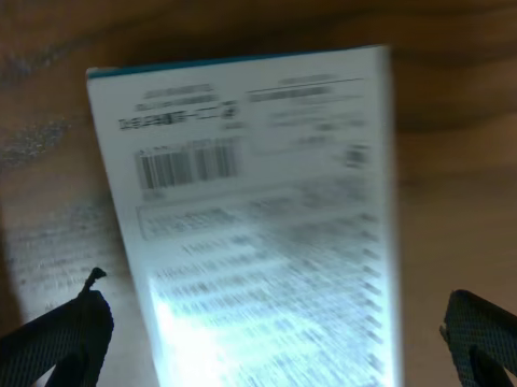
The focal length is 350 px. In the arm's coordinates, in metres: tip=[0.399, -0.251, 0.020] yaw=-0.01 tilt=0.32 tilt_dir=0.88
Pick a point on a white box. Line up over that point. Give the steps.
White box: pixel (255, 215)
Going straight down, the gripper lands at: (269, 307)
Offset right in the image ≈ -0.004 m
Offset up in the image ≈ 0.028 m
Image right, in the arm's axes = (cos(yaw), sin(yaw)) = (cos(-0.01), sin(-0.01)) = (1.000, -0.010)
Image up, in the arm's axes = (-sin(yaw), cos(yaw)) = (0.010, 1.000)
Move = offset right · image right + offset up · image up = -0.004 · (1.000, -0.010) + 0.028 · (0.010, 1.000) = (-0.004, 0.028) m
Target = tip + move = (0.399, -0.251) + (-0.004, 0.028) = (0.395, -0.223) m
Distance to move = √((-0.004)² + 0.028²) = 0.028 m
Already lined up (within 0.02 m)? 0.028 ≥ 0.02, so no
